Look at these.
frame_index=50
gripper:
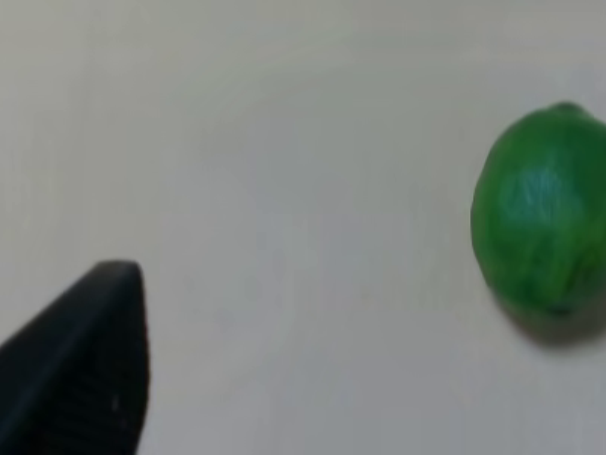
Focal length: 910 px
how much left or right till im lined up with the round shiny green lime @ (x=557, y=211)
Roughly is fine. 65 mm to the right
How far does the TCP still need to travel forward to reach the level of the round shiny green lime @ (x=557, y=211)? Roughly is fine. ~173 mm
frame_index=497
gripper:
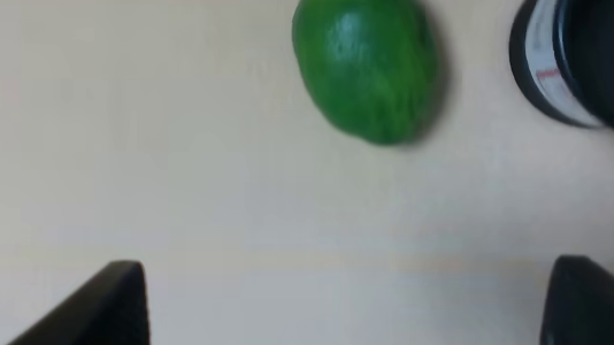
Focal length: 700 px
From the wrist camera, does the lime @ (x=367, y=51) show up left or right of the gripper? right
